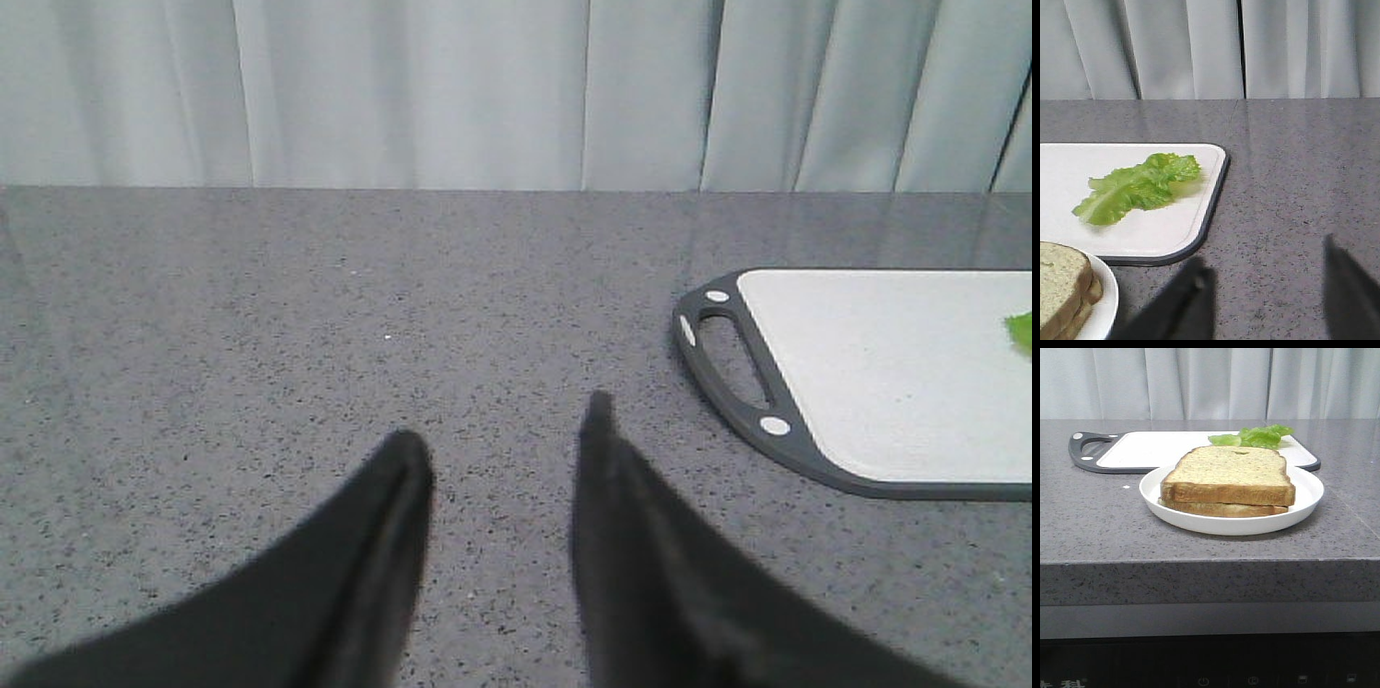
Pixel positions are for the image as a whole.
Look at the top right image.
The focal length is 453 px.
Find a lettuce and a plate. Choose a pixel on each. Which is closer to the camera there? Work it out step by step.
Lettuce: pixel (1137, 187), depth ~ 52.9 cm
Plate: pixel (1100, 316), depth ~ 37.4 cm
Depths: 37.4 < 52.9
Closer: plate
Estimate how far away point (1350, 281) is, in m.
0.093
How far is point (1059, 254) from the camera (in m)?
0.374
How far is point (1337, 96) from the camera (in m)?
0.788
